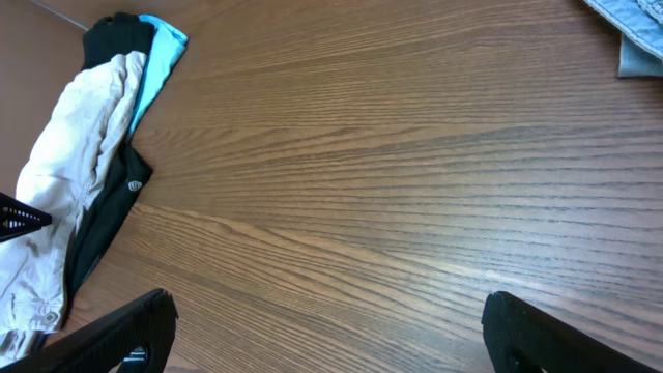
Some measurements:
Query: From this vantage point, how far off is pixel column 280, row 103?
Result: Somewhere near 0.426 meters.
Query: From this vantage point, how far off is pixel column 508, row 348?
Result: Somewhere near 0.083 meters.
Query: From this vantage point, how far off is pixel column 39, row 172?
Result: Somewhere near 0.611 meters.
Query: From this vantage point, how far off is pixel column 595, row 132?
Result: Somewhere near 0.248 meters.
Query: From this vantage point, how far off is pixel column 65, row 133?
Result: Somewhere near 0.639 meters.
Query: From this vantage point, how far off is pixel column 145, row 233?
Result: Somewhere near 0.485 meters.
